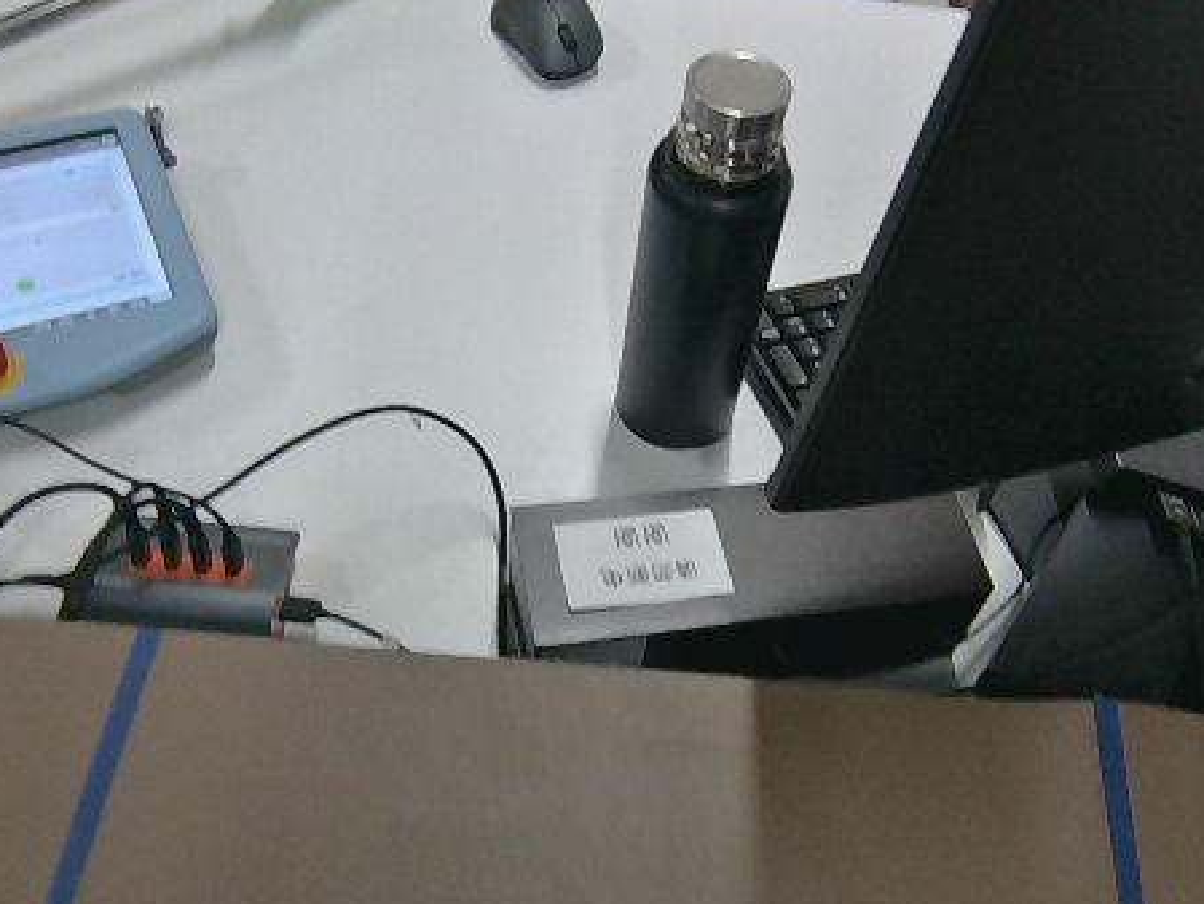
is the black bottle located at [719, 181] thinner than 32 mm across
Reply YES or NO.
NO
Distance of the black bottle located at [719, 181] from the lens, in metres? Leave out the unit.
0.572
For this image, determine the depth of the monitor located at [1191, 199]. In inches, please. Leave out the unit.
16.2
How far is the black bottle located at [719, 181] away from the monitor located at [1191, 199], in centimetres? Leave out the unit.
22.2
